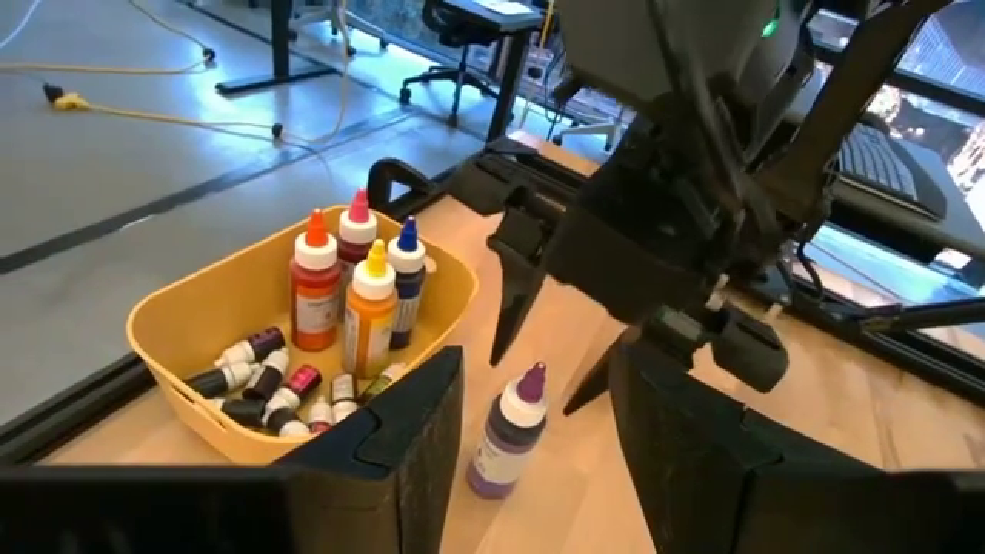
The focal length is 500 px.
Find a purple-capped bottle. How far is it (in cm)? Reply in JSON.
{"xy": [517, 414], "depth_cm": 28.6}
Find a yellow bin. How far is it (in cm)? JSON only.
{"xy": [227, 300], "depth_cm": 34.8}
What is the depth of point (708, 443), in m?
0.07
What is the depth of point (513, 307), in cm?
26.8
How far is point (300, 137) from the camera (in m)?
2.36
